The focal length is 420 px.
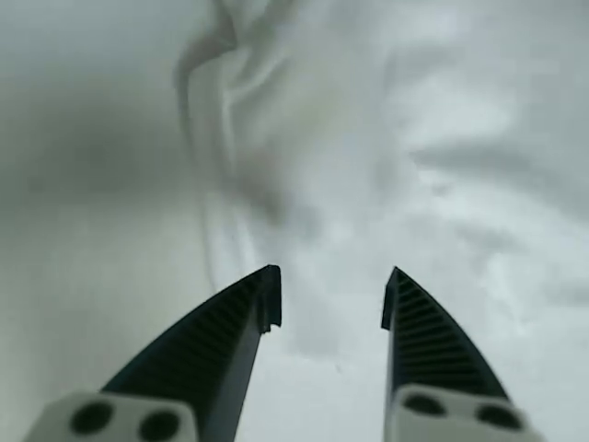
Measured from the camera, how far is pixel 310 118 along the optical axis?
156 millimetres

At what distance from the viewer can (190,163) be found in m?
0.153

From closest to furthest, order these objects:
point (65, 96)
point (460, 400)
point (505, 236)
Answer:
point (460, 400)
point (65, 96)
point (505, 236)

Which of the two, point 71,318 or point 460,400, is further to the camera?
point 71,318

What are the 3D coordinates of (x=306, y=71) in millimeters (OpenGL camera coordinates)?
(6, 52, -152)

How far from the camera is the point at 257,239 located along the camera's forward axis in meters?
0.164

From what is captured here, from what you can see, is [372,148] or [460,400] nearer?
[460,400]

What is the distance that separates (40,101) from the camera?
0.463ft

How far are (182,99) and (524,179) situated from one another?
13.9 centimetres

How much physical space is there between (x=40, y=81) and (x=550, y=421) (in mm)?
266

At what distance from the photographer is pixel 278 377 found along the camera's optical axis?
17.9 centimetres

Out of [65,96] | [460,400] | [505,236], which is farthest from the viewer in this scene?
[505,236]

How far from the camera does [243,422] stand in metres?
0.183

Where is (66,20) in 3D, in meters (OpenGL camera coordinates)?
(-0.073, 0.063, -0.137)

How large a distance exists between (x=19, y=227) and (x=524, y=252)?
0.656 feet

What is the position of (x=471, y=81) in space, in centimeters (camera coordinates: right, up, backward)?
(7.0, 5.1, -16.0)

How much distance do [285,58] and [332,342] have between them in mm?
116

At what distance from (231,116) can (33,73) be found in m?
0.066

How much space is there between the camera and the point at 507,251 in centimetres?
17.9

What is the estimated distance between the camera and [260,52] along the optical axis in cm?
14.8

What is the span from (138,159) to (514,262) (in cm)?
16.0

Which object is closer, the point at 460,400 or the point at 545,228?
the point at 460,400

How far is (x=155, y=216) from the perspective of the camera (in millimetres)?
156
